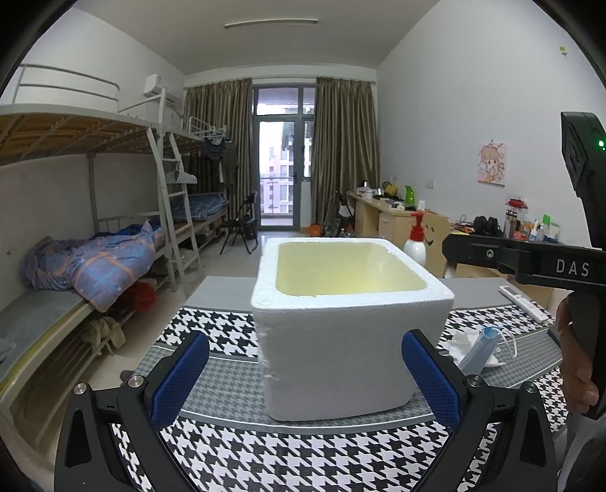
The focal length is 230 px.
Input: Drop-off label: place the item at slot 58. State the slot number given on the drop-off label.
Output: The label gives slot 58.
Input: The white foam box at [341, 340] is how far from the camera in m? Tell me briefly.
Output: That's 0.2 metres.
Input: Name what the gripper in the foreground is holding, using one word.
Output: Nothing
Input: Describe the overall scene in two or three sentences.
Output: This is a dorm-style room with metal bunk beds on the left, desks along the right wall, and a glass door framed by curtains at the back. In the foreground, a white foam box stands on a table covered with a black, white and grey patterned cloth. A pump bottle with a red top and a few other small items are to the right of the box.
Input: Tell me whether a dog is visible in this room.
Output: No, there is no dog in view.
